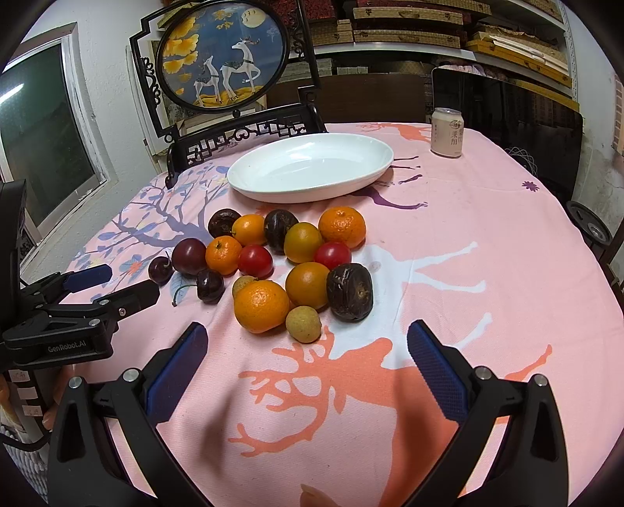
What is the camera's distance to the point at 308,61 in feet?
1.350

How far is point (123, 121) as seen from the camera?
89.4cm

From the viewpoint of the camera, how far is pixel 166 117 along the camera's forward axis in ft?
3.835

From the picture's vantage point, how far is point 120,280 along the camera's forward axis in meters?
0.251

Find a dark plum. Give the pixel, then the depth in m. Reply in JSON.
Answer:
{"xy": [188, 258], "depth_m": 0.216}

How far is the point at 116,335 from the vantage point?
0.185m

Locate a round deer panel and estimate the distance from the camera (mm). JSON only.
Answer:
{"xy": [222, 58], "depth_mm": 370}

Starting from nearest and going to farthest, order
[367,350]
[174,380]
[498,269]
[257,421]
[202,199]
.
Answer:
[174,380] < [257,421] < [367,350] < [498,269] < [202,199]

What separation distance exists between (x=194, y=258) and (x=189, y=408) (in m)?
0.140

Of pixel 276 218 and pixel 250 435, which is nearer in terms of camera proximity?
pixel 250 435

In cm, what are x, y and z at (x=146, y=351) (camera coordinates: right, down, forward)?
(-14.9, 8.9, 17.0)

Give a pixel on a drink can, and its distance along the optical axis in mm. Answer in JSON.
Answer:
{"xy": [447, 132], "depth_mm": 339}

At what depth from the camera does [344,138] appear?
415 mm

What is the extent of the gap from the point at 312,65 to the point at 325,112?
2.365ft

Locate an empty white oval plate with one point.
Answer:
[249, 185]

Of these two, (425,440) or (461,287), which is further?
(461,287)

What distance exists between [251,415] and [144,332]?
0.459ft

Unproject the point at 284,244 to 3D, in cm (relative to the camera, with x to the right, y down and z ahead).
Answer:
(-2.2, -0.9, 21.8)

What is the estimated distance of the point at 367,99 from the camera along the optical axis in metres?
0.968

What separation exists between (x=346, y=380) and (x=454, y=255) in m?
0.151

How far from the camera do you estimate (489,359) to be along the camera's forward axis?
0.122 meters
